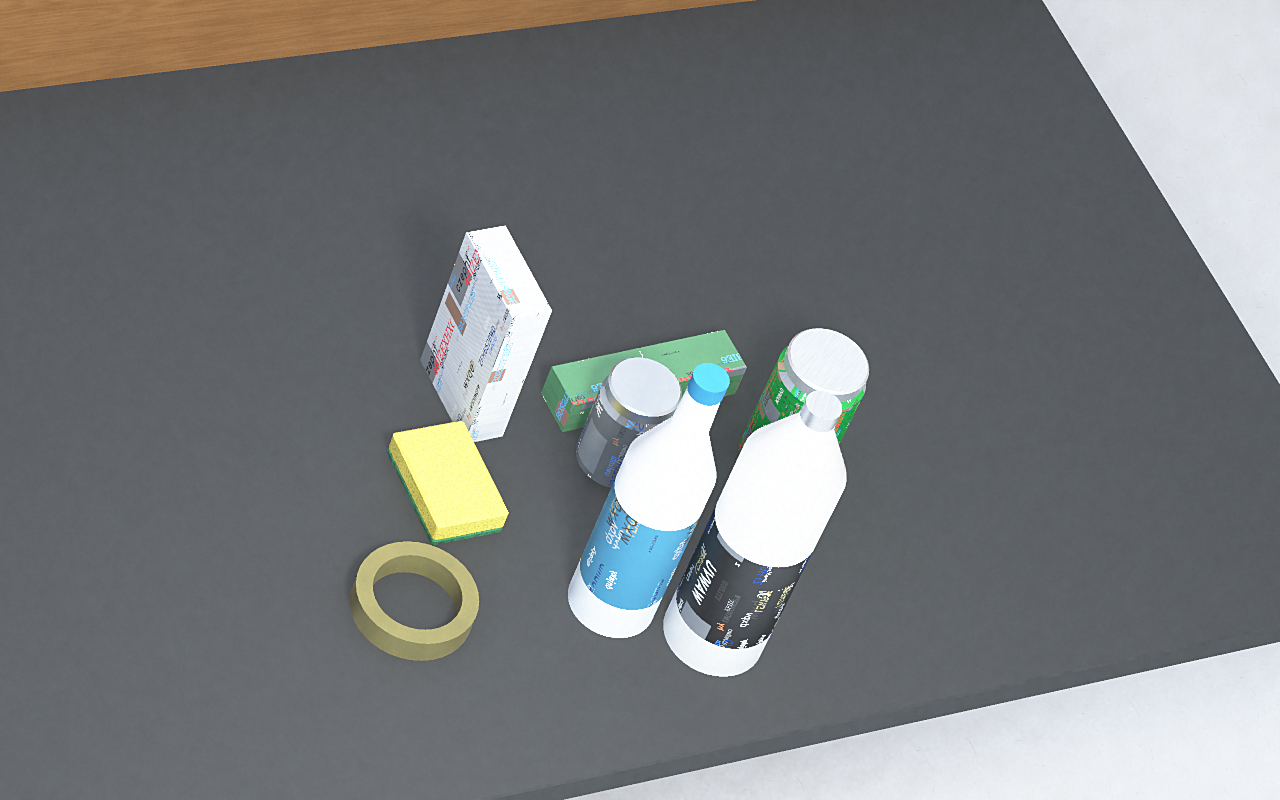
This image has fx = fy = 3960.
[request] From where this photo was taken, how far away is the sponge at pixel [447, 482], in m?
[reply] Approximately 3.34 metres
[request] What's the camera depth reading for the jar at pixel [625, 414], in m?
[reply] Approximately 3.35 metres
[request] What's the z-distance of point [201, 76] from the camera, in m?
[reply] Approximately 3.60 metres
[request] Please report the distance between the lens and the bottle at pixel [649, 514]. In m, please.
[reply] Approximately 3.20 metres
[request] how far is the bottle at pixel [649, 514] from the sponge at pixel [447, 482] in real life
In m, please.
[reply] Approximately 0.22 metres
